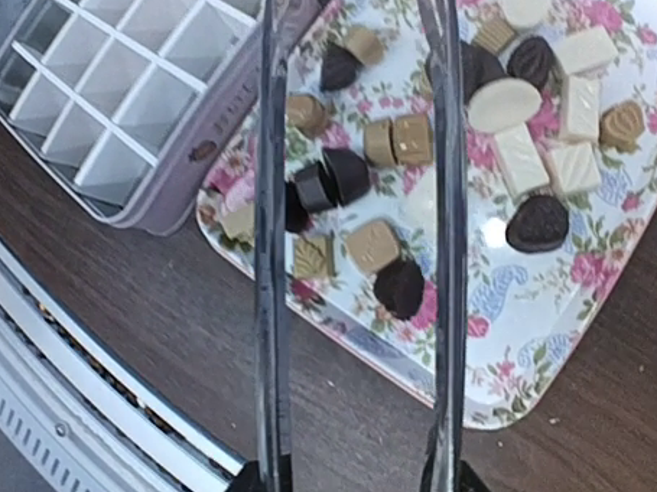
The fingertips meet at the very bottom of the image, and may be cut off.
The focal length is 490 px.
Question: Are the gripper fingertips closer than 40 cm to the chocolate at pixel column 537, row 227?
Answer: Yes.

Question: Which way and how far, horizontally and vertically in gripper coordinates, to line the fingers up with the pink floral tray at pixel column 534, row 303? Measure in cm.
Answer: 9.6 cm right and 5.1 cm down.

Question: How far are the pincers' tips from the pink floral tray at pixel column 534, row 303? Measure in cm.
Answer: 17.9 cm.

